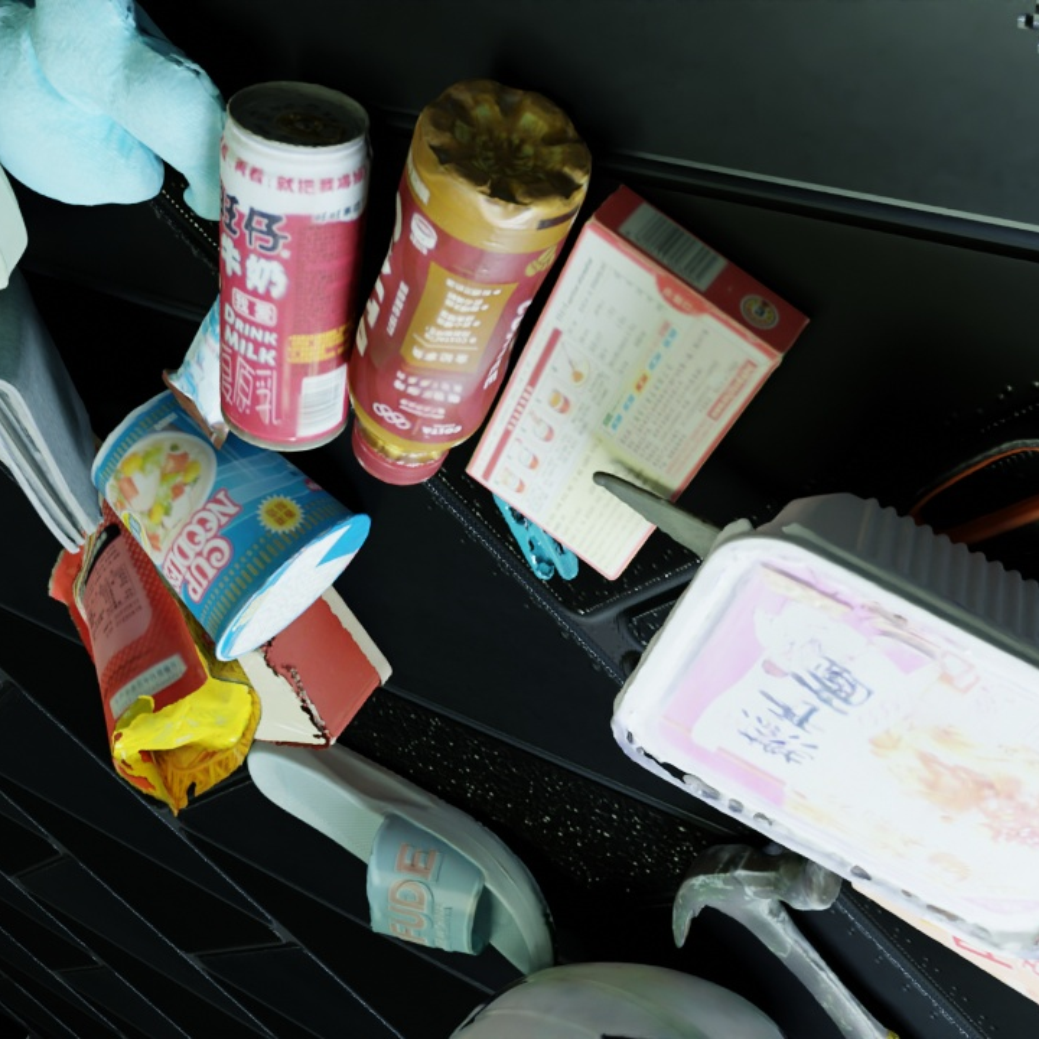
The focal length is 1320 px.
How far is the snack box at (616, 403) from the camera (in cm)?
48.5
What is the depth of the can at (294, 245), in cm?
50.1
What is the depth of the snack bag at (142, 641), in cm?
71.5
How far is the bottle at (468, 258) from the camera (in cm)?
47.8
